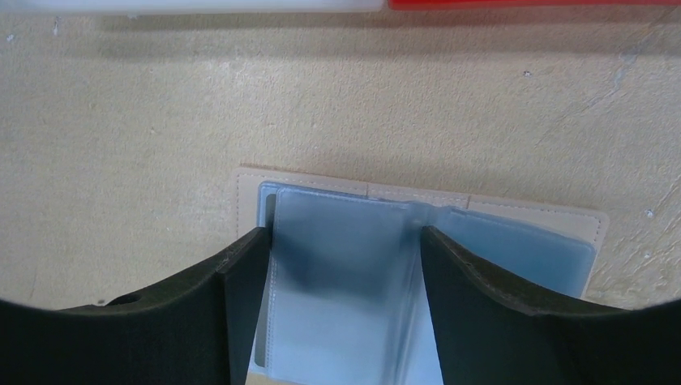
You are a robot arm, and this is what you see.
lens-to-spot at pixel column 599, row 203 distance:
14.2 cm
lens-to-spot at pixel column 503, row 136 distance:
13.8 cm
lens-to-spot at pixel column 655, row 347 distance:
3.9 cm
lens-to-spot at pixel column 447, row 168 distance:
14.4 cm
